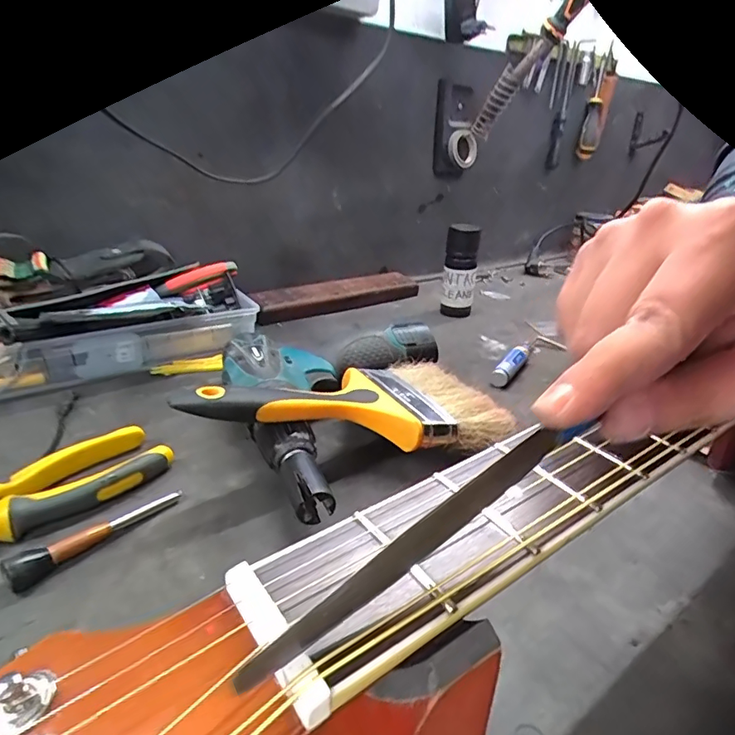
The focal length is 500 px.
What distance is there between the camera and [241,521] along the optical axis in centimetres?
30.5

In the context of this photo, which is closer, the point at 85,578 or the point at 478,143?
the point at 85,578

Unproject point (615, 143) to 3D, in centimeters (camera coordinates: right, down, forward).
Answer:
(48.1, -43.5, 97.7)

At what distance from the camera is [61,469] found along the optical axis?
12.70 inches

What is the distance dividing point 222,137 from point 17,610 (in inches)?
17.66

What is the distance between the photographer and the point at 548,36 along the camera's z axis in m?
0.58

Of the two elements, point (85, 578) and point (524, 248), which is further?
point (524, 248)

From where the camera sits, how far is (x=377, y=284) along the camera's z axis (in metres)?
0.68

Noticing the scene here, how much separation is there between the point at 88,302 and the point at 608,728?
0.49 meters

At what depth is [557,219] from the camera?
941 millimetres

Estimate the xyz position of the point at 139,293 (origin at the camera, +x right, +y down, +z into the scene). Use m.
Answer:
(-0.221, -0.072, 0.490)

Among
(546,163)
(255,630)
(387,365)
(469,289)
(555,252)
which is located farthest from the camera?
(555,252)

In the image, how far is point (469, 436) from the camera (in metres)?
0.35

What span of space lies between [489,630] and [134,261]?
0.48m

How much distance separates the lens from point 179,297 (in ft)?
1.73

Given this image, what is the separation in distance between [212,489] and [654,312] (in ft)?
0.90

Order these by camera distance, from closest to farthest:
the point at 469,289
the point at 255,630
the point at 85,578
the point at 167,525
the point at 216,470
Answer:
the point at 255,630, the point at 85,578, the point at 167,525, the point at 216,470, the point at 469,289

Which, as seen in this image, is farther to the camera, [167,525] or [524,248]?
[524,248]

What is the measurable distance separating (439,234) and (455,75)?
0.700 feet

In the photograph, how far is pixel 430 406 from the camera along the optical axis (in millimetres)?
366

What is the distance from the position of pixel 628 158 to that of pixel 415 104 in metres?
0.58

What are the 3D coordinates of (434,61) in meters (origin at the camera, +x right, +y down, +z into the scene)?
(0.087, -0.398, 0.656)

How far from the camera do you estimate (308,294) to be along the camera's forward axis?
0.63m
